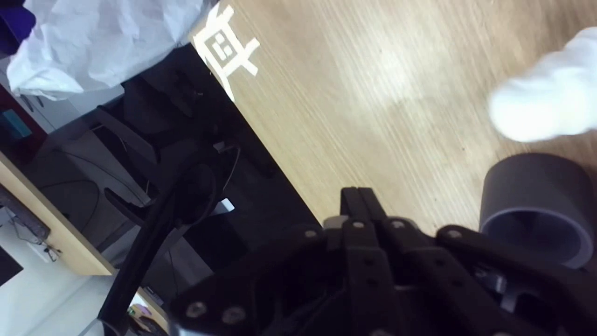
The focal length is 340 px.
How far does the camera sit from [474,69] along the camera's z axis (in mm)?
331

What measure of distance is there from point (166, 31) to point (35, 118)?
172.1cm

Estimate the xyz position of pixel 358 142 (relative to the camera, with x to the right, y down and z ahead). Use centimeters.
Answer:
(8.1, -3.7, 45.4)

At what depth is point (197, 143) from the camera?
1.236 metres

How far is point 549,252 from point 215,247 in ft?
8.957

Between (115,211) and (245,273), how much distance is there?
2.518 metres

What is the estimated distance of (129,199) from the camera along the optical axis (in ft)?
8.627

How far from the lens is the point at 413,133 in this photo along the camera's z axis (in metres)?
0.406

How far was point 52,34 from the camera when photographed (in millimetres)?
558

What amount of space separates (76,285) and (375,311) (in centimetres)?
276.0

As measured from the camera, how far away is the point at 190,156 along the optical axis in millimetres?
1146

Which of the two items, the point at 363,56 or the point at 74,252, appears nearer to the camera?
the point at 363,56

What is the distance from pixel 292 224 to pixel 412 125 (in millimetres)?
1753

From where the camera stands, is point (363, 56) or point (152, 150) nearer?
point (363, 56)

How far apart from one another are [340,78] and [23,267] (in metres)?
2.598

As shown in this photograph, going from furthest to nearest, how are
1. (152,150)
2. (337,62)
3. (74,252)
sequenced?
(74,252) → (152,150) → (337,62)

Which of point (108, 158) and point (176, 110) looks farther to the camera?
point (108, 158)

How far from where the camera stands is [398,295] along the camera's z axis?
85mm

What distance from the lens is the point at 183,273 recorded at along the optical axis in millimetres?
2726

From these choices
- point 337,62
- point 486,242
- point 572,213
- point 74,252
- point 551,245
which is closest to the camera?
point 486,242

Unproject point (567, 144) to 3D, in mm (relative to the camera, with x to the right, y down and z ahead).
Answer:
(262, -24, 333)

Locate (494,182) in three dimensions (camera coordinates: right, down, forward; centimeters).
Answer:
(20.2, 1.3, 35.3)

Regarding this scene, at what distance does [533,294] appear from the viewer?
10.0 cm
